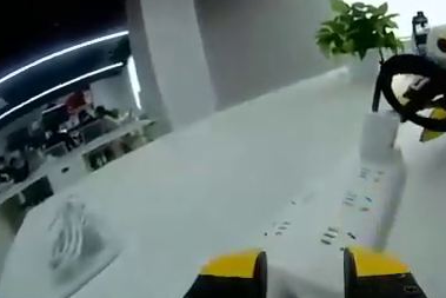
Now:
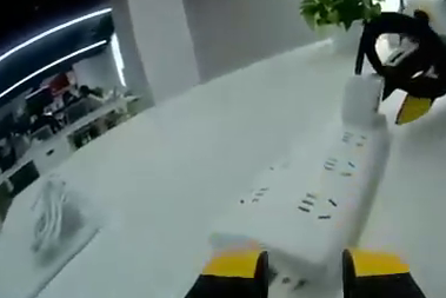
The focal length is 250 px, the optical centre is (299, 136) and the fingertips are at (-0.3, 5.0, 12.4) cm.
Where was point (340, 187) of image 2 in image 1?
[359, 222]
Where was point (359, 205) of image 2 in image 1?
[376, 237]
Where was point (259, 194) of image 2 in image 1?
[282, 228]
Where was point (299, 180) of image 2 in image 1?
[320, 215]
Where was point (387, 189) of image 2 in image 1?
[403, 219]
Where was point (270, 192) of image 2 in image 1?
[291, 226]
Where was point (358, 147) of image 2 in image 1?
[375, 183]
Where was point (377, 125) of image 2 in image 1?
[393, 160]
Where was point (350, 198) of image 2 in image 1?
[367, 232]
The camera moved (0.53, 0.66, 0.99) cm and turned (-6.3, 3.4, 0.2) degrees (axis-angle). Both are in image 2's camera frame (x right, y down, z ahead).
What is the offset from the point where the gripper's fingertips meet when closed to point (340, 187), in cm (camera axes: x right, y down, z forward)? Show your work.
In image 1: (359, 222)
Lens distortion: small
Without the rotation = (359, 222) rotated by (6.3, -3.4, -0.2) degrees = (342, 191)
Shift in y = 191 - 187 = 4 px, too small to triangulate
Estimated depth ≈ 16.2 cm
Right of the camera ≈ 2.8 cm
Down from the camera ≈ 3.4 cm
From the fingertips = (right, down, depth) - fingertips = (2.8, 3.4, 16.2) - (-0.3, 5.0, 12.4) = (3.1, -1.6, 3.8) cm
Would closing now pinch that exact spot? no
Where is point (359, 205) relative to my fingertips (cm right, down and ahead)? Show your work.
In image 1: (376, 237)
Lens distortion: too large to triangulate
Estimated depth ≈ 15.7 cm
Right of the camera ≈ 4.0 cm
Down from the camera ≈ 4.5 cm
From the fingertips = (right, down, depth) - fingertips = (4.0, 4.5, 15.7) - (-0.3, 5.0, 12.4) = (4.3, -0.5, 3.3) cm
Would closing now pinch that exact spot? no
